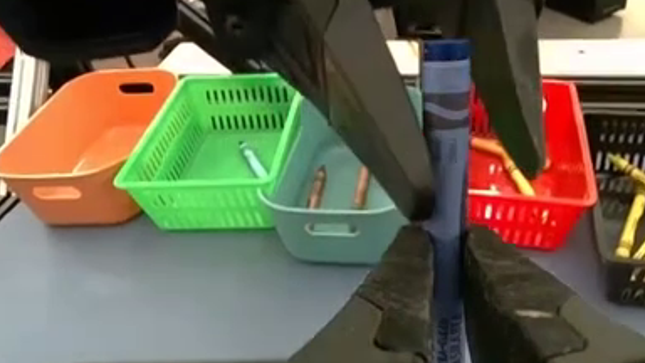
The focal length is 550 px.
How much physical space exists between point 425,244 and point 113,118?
0.498 m

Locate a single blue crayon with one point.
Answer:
(444, 289)

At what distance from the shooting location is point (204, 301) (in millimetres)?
372

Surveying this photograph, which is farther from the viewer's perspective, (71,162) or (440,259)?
(71,162)

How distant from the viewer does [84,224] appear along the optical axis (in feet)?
1.476

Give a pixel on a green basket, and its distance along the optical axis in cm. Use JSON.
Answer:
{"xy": [212, 145], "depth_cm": 50.5}

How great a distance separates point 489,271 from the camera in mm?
81

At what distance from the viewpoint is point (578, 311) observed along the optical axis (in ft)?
0.218

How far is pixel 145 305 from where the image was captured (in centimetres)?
37.8

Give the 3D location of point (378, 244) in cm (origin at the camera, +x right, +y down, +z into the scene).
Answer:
(3.7, 4.1, 35.4)

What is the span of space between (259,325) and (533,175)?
27.6cm

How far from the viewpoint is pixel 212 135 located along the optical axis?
51.5 cm

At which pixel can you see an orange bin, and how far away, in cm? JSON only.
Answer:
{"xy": [84, 153], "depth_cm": 51.5}

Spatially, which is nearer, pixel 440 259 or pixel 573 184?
pixel 440 259

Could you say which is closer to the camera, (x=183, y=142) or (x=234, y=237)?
(x=234, y=237)

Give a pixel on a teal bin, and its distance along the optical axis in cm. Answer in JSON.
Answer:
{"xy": [319, 195], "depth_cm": 42.8}

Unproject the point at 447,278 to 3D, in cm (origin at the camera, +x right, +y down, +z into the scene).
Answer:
(2.4, 1.8, 10.1)

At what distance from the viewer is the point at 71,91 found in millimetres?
505

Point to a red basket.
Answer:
[543,182]

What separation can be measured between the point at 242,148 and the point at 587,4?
7.903 ft

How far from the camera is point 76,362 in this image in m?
0.350

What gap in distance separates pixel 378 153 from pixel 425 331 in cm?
4.2
